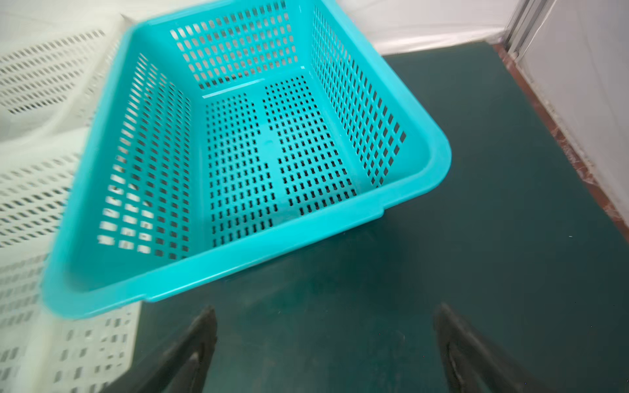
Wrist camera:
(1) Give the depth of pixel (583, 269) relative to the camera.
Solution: around 18.9cm
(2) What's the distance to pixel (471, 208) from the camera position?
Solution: around 22.9cm
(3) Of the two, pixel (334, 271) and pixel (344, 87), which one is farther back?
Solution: pixel (344, 87)
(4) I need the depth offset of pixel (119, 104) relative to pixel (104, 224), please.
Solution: around 5.3cm
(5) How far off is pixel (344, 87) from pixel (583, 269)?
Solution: around 27.5cm
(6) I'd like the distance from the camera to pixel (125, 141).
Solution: around 21.2cm
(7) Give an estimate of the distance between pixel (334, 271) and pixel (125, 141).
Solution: around 23.4cm
